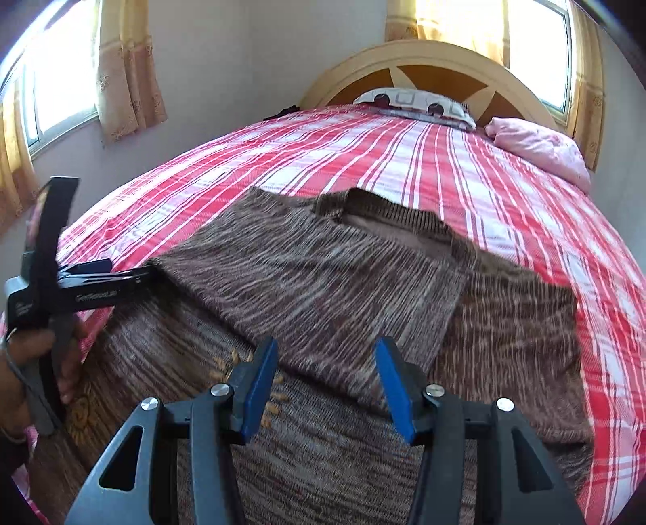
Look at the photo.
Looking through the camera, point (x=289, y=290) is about 19.2 centimetres away.
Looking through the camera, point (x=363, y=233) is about 23.8 centimetres away.
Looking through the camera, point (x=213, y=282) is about 19.8 centimetres away.
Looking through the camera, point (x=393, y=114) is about 101.5 centimetres away.
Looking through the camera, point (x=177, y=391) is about 13.1 centimetres away.
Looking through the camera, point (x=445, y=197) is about 33.4 centimetres away.
